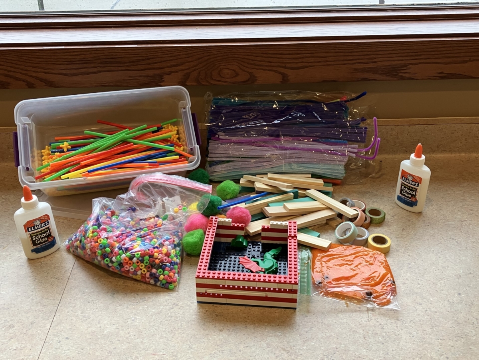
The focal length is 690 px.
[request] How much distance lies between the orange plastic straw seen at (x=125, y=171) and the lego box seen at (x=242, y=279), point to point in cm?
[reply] 34 cm
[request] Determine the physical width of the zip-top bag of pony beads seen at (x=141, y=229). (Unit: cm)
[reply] 24 cm
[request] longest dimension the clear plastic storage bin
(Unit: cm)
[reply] 33 cm
